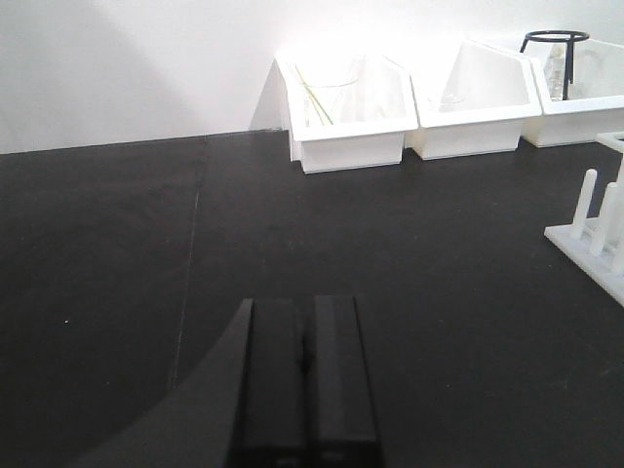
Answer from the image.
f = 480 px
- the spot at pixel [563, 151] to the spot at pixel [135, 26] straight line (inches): 25
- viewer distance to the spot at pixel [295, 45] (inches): 30
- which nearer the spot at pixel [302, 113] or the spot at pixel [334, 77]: spot at pixel [302, 113]
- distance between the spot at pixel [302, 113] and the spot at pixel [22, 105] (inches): 18
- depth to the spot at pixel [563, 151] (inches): 25
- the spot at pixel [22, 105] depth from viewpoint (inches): 29
